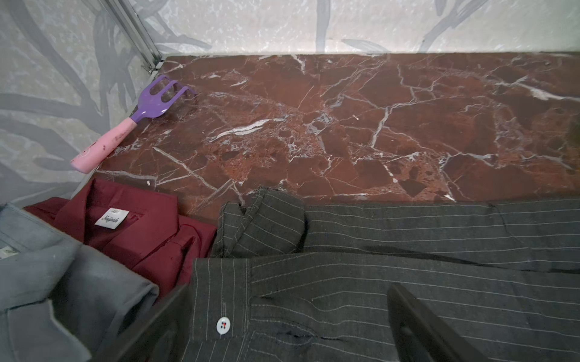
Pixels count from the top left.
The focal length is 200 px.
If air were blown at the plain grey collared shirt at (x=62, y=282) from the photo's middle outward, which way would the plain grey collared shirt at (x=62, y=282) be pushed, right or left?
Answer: left
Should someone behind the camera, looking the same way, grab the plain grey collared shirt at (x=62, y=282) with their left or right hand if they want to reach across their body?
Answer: right
